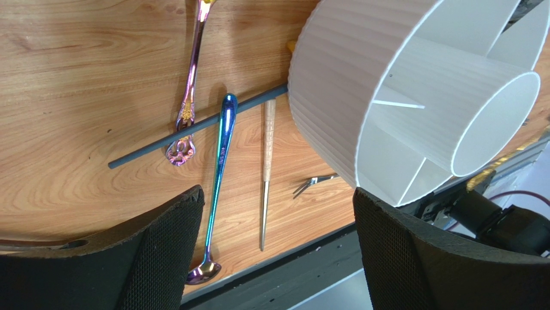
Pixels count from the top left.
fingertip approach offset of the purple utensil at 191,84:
63 millimeters
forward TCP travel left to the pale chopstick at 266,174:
67 millimeters
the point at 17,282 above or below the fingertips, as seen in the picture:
below
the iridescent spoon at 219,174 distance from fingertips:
79 millimeters
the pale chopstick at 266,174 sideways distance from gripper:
left by 11 millimeters
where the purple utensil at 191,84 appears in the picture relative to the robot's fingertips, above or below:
above
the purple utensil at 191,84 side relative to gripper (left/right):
left
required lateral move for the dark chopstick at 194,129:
left
